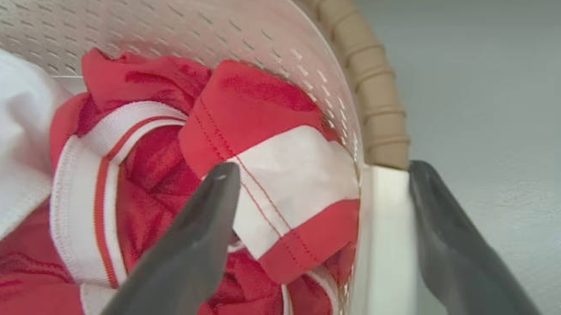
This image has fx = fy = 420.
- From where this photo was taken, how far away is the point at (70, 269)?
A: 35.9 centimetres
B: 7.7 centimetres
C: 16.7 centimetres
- C: 16.7 centimetres
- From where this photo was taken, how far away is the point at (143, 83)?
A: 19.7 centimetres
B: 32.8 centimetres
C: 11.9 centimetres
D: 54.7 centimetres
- A: 19.7 centimetres
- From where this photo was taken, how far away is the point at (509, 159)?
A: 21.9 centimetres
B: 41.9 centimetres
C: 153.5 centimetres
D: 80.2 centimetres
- A: 21.9 centimetres
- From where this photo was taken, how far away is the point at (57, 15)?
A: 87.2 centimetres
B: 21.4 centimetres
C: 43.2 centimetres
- B: 21.4 centimetres
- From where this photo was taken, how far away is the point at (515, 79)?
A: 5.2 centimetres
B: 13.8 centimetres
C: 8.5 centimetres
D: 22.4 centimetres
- D: 22.4 centimetres
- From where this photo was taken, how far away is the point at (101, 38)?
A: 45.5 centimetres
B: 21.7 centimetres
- B: 21.7 centimetres
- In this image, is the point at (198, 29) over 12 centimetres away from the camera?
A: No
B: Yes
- B: Yes
